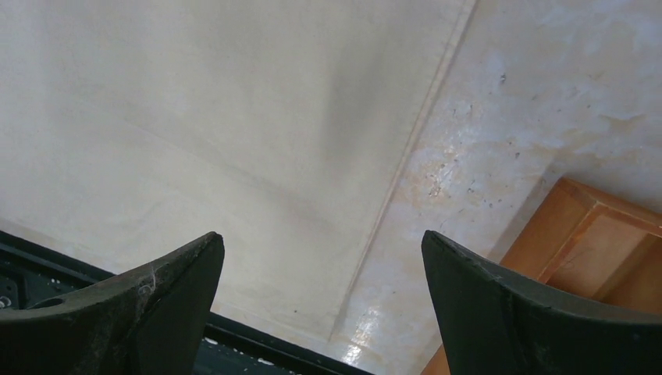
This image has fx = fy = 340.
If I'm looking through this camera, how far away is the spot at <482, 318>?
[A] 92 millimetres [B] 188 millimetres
[A]
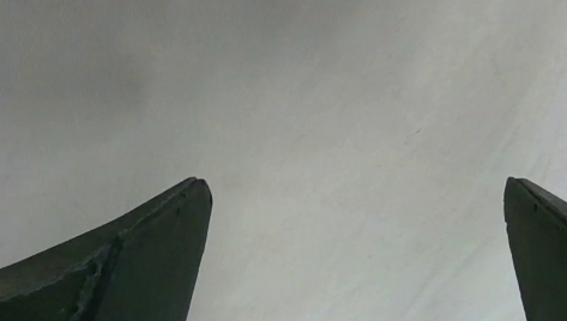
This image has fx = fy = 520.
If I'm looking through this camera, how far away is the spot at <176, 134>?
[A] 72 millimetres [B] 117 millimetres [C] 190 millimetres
[C]
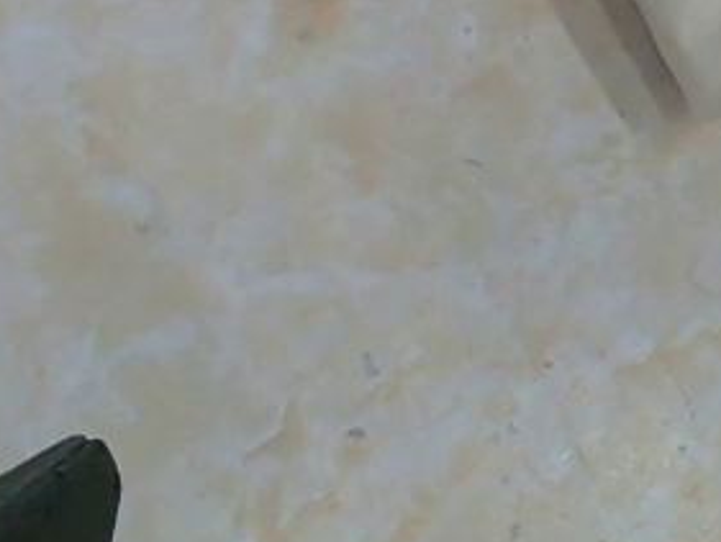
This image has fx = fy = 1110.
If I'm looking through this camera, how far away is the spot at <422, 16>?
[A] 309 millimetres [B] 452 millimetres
[B]
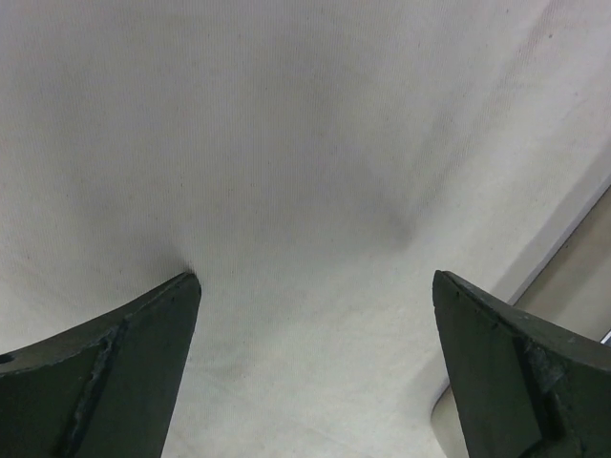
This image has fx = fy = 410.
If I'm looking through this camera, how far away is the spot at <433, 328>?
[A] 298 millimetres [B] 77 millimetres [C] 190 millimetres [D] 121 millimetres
[C]
